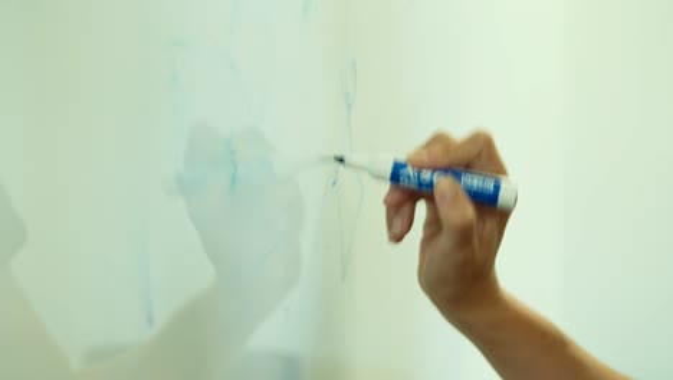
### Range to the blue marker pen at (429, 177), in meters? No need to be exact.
0.59 meters

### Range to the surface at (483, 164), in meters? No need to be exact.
0.64 meters

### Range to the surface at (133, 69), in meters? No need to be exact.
0.57 meters

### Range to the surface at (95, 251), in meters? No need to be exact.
0.56 meters

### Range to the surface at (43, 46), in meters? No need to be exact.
0.54 meters

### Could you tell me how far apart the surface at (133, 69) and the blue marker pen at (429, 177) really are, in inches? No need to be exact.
8 inches

